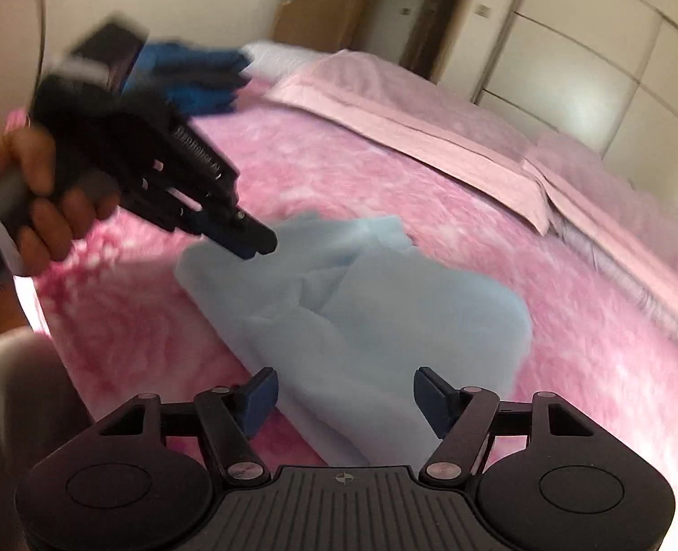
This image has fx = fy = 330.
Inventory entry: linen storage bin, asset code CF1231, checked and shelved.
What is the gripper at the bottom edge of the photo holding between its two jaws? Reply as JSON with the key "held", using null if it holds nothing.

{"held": null}

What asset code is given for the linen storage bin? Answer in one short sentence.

The asset code is CF1231.

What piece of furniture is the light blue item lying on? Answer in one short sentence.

It is lying on a bed with a pink patterned cover.

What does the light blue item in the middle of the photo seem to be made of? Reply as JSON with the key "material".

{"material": "soft fabric"}

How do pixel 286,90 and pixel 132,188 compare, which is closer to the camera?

pixel 132,188

